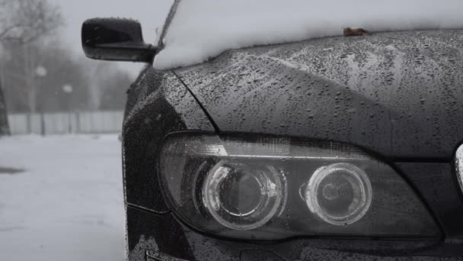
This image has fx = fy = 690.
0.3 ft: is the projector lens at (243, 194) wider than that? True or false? true
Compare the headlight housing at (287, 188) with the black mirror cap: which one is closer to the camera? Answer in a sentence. It looks like the headlight housing is nearer.
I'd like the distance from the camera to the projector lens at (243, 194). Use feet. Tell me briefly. About 4.8 ft.
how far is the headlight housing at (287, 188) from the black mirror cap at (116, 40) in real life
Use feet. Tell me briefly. Straight line: 3.4 ft.
